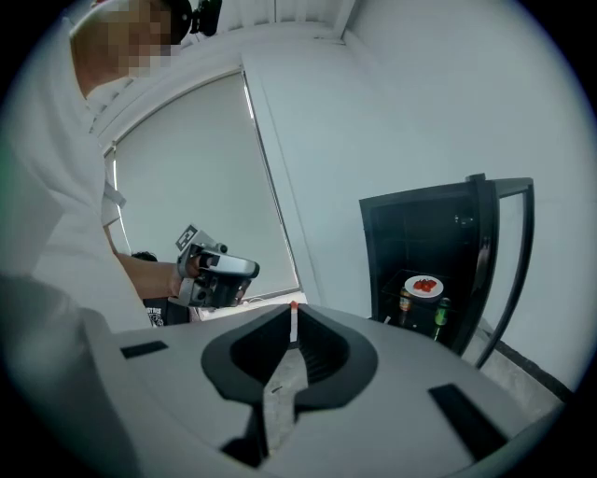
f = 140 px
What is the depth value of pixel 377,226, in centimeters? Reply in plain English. Pixel 377,226 is at a depth of 47.7 cm.
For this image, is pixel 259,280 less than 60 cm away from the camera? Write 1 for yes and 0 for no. 0
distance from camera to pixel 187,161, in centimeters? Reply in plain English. The range from the camera to pixel 187,161 is 74.8 cm.
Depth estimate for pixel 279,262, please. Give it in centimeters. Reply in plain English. The depth of pixel 279,262 is 97.6 cm.
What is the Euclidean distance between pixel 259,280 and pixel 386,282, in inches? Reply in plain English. A straight line from pixel 259,280 to pixel 386,282 would be 32.3 in long.
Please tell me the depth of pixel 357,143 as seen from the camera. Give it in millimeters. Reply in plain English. From the lens, pixel 357,143 is about 764 mm away.
